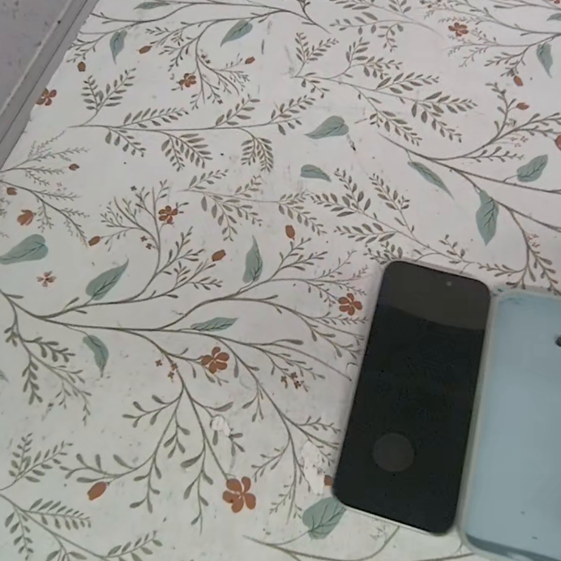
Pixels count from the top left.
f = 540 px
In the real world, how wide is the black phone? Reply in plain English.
To fit around the black phone, the fingers should spread 6.9 cm.
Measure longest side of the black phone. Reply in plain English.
The estimated length of the black phone is 14.5 cm.
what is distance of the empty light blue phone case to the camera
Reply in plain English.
In camera coordinates, the empty light blue phone case has a depth of 31.2 cm.
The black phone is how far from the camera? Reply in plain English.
The distance from the camera to the black phone is 31.9 cm.
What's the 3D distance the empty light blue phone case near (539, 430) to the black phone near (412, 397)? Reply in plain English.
Going straight from the empty light blue phone case to the black phone covers 7.4 cm.
